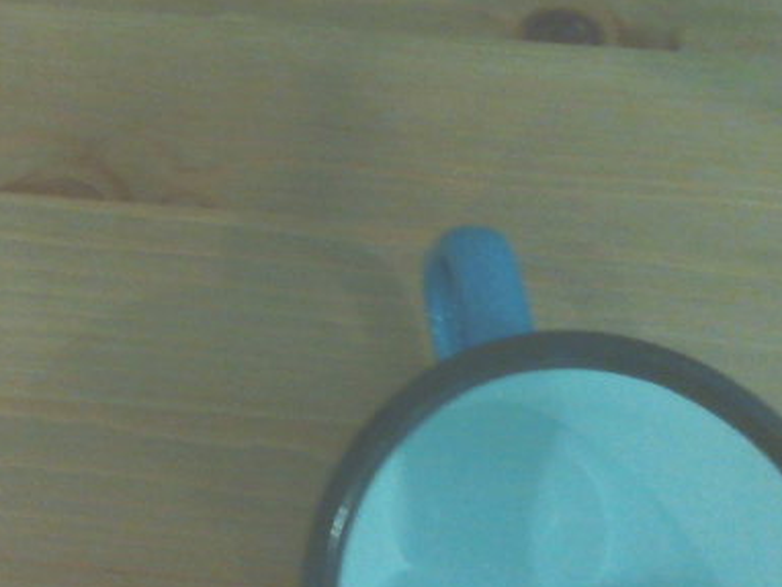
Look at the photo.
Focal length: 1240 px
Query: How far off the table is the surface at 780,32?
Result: Approx. 0.0in
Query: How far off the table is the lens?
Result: Approx. 10.9in
